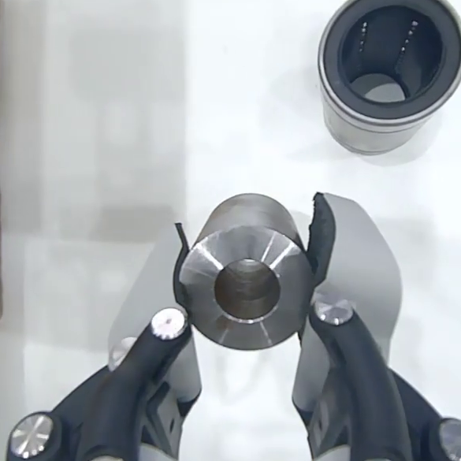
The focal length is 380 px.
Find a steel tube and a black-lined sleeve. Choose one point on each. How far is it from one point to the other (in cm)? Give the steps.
Steel tube: at (249, 288), depth ≈ 10.3 cm
Black-lined sleeve: at (389, 74), depth ≈ 18.9 cm
Difference in the image plane ≈ 11.9 cm
Depth difference = 18.9 - 10.3 = 8.6 cm
Total distance = √(difference in the image plane² + depth difference²) = √(11.9² + 8.6²) = 14.7 cm
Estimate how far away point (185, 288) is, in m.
0.101
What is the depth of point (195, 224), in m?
0.224
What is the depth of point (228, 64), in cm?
21.4
